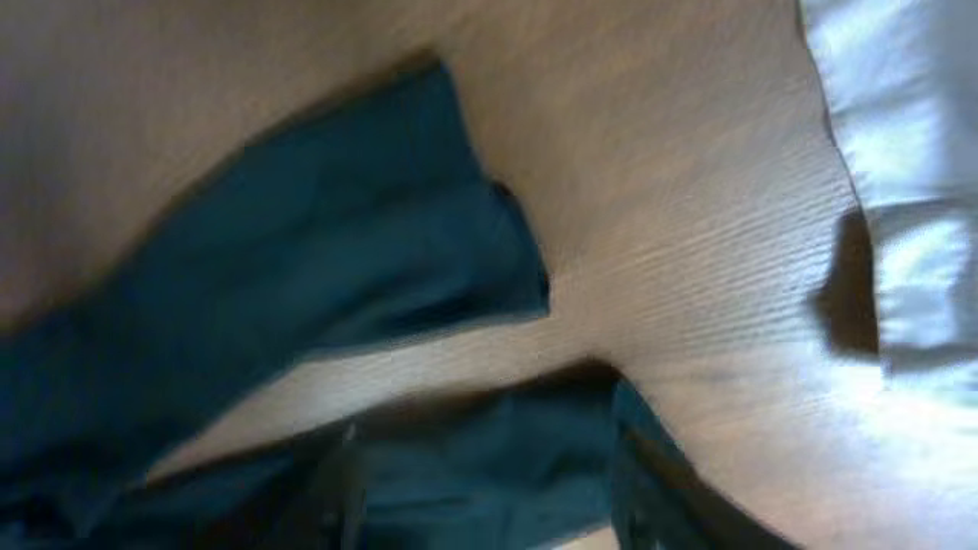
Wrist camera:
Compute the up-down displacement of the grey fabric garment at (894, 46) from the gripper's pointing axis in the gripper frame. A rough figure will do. Up: 0.07 m
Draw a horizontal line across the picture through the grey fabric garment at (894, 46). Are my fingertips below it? Yes
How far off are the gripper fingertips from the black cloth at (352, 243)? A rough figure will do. 0.16 m
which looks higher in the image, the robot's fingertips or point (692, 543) The robot's fingertips
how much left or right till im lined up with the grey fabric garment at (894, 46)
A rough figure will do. Right: 0.12 m
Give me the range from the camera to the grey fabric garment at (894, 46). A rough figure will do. 0.15 m
